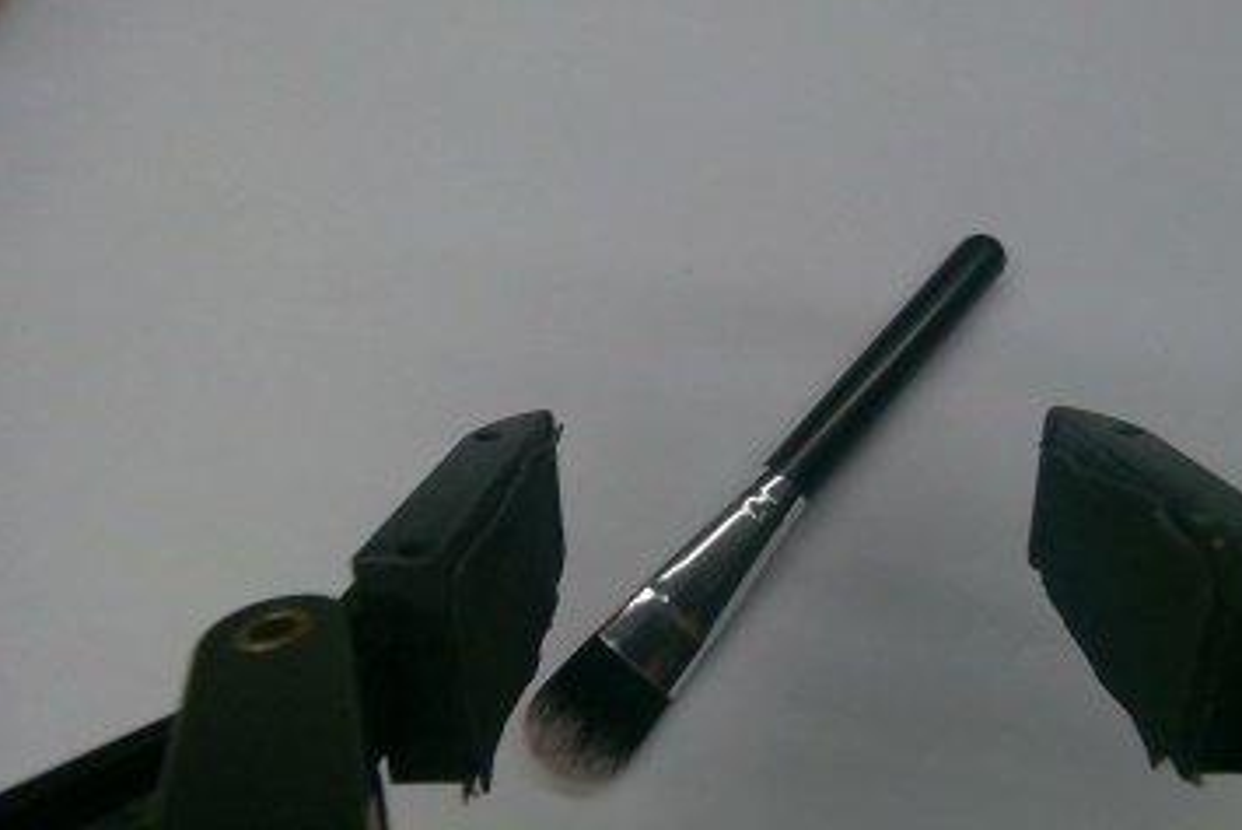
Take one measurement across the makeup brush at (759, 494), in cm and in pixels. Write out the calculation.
Physical size ≈ 12.1 cm
Opposite edges: (550, 769), (909, 299)
Size in the image = sqrt((909 - 550)^2 + (769 - 299)^2) = 591 px
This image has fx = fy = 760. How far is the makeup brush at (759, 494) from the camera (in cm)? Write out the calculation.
Distance from the camera = focal length * physical size / size in the image = 760 * 12.1 / 591 = 15.6 cm
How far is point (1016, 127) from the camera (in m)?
0.194
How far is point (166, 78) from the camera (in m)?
0.221
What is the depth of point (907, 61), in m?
0.205
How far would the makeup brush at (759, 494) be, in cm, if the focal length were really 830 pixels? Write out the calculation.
Distance from the camera = focal length * physical size / size in the image = 830 * 12.1 / 591 = 17.0 cm
